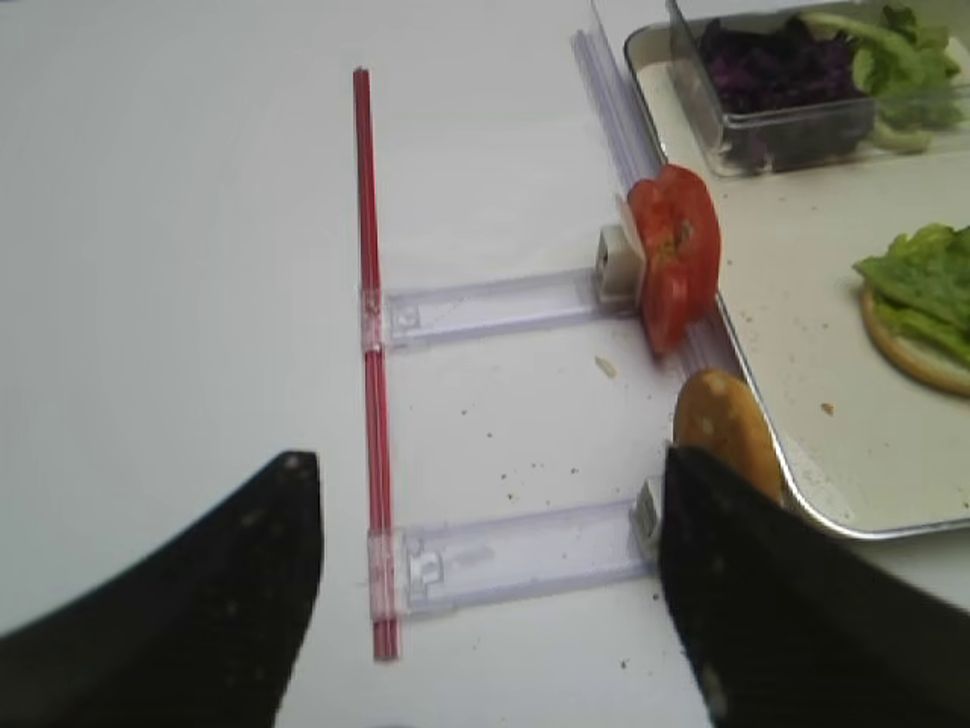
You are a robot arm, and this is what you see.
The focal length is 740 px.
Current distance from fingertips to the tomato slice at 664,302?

25.7 cm

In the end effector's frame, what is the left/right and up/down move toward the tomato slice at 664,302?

right: 8.8 cm, down: 5.0 cm

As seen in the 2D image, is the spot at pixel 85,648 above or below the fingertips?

below

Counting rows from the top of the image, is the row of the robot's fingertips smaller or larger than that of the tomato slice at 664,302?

larger

